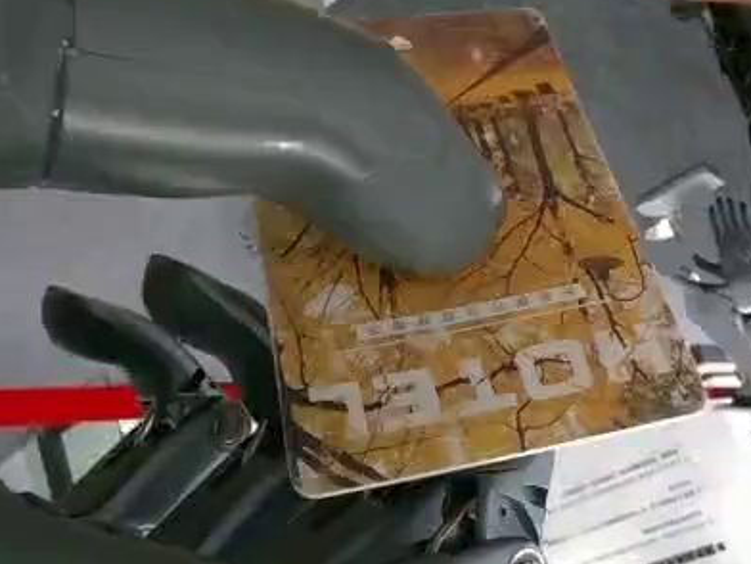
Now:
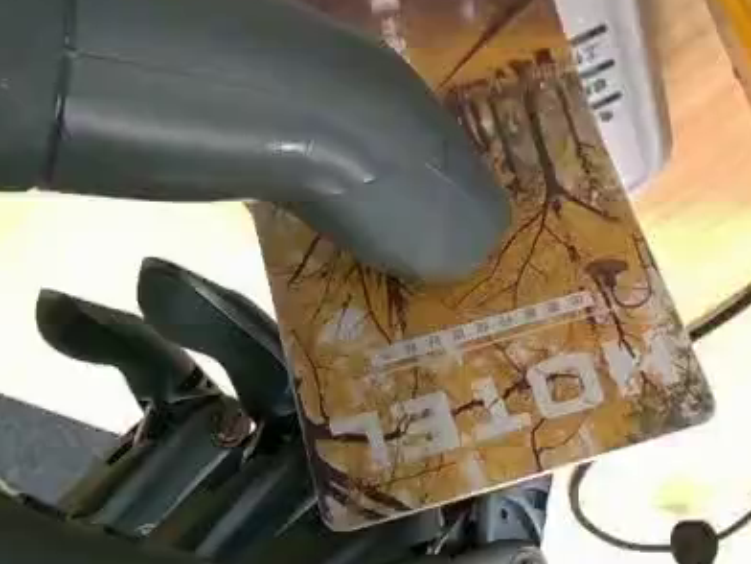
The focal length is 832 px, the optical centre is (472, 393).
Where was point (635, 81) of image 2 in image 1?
out of view
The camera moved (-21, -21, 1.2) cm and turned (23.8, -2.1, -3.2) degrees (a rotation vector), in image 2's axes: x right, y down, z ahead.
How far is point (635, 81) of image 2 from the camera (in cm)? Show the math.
Same point in image 1: out of view, so can't triangulate
Depth ≈ 16.8 cm
